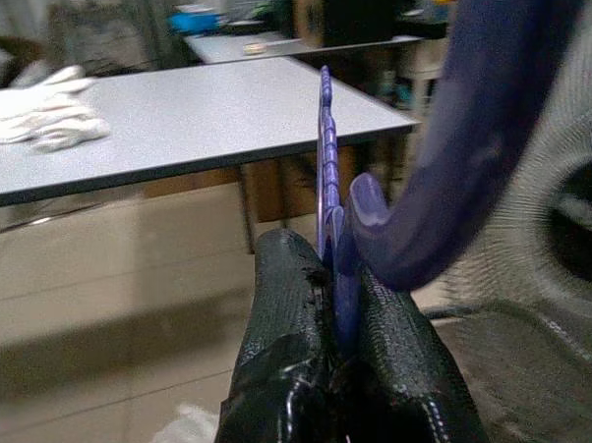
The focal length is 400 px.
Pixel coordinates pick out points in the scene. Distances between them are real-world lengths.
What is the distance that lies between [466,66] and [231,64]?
3.451 feet

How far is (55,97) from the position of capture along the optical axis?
0.796m

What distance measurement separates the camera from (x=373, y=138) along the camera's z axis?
58.0 centimetres

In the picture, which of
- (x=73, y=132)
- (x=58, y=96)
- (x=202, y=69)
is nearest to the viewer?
(x=73, y=132)

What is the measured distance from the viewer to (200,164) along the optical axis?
0.526m

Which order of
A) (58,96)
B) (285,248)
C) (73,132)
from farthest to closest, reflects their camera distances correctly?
(58,96) > (73,132) > (285,248)

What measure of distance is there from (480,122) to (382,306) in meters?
0.032

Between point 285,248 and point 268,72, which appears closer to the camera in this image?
point 285,248

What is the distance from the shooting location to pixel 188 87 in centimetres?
85.3

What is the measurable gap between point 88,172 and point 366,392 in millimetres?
534

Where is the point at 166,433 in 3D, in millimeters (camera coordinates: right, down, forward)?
(-285, 468, 871)

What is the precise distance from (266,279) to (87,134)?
618mm

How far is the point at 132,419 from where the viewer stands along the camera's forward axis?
38.99 inches

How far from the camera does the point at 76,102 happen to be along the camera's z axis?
0.738 metres

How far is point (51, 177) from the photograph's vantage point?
0.497 metres

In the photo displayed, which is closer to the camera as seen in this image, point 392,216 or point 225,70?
point 392,216

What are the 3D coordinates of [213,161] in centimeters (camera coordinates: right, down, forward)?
(-11.0, -7.9, 52.7)

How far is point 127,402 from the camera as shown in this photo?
1.034 meters

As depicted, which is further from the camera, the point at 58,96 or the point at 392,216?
the point at 58,96

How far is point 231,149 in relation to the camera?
0.543 m

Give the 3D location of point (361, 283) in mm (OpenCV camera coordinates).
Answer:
(11, 11, 70)
